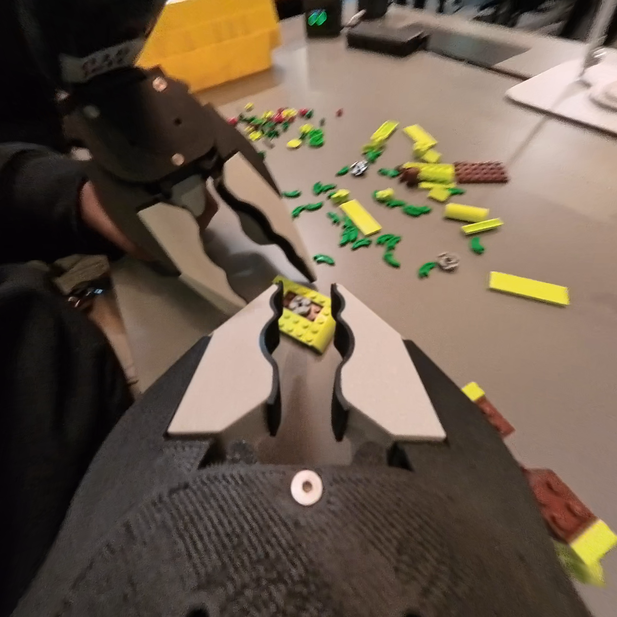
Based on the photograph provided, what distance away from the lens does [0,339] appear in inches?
6.05

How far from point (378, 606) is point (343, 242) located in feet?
0.72

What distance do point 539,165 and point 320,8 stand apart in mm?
550

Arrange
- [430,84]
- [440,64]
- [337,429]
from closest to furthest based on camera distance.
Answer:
[337,429] < [430,84] < [440,64]

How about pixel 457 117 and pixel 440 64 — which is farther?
pixel 440 64

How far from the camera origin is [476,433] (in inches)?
2.50

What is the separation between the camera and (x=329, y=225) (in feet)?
0.81

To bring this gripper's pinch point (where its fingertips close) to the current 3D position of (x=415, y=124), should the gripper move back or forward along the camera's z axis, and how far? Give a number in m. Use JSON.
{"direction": "forward", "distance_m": 0.177}

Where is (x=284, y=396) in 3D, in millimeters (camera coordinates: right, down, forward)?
(-15, 57, 167)

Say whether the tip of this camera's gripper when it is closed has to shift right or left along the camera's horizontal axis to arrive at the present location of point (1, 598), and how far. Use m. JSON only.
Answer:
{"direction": "left", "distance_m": 0.131}

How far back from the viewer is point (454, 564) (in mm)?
41

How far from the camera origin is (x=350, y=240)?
0.760 ft

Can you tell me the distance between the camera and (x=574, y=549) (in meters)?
0.09

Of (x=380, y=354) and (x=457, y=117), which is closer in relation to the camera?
(x=380, y=354)

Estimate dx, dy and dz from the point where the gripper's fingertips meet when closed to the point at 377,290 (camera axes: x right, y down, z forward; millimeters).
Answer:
(54, 0, 51)

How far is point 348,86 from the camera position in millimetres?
407

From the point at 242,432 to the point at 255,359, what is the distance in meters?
0.02

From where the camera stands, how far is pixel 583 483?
0.13 m

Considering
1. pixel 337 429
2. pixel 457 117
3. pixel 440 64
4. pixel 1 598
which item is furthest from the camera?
pixel 440 64

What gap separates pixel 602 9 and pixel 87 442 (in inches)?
23.93

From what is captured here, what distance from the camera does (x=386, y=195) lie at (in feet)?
0.82

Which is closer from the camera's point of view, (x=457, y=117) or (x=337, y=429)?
(x=337, y=429)

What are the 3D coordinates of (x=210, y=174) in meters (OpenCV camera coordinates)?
(-0.065, -0.089, 0.173)

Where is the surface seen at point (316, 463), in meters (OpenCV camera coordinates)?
(0.005, 0.088, 0.146)

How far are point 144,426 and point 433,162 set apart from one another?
33.4 cm

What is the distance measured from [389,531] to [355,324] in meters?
0.07

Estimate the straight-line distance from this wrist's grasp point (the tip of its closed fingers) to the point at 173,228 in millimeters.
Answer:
87
